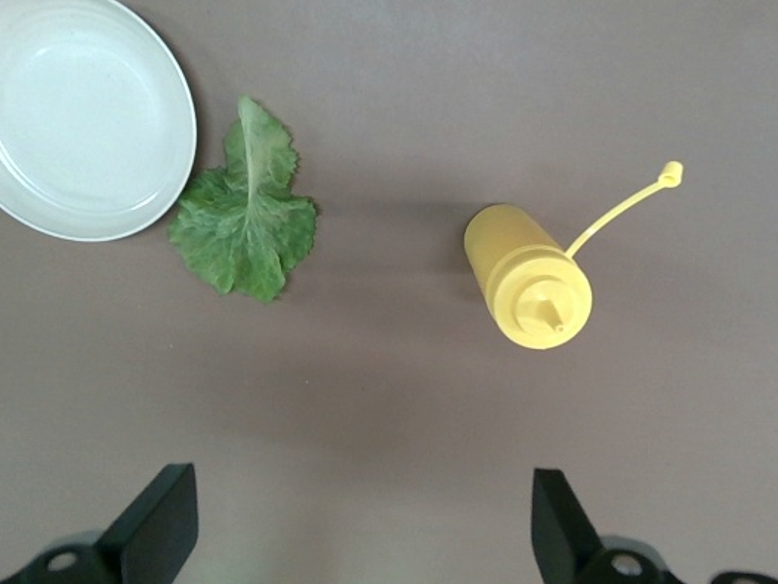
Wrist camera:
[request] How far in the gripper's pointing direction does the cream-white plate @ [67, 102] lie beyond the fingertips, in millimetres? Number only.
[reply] 324
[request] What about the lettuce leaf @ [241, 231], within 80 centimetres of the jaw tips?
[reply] yes
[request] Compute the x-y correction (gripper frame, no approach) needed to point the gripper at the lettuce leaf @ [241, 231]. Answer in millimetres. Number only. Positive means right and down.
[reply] [-127, -58]
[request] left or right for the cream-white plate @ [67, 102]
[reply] left
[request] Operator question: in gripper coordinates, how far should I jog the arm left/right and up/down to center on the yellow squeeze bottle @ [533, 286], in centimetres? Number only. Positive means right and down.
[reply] [8.8, -3.1]
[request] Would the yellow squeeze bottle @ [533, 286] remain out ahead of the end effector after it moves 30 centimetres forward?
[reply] no
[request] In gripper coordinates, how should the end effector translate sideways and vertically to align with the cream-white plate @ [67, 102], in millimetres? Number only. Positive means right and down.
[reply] [-264, -164]
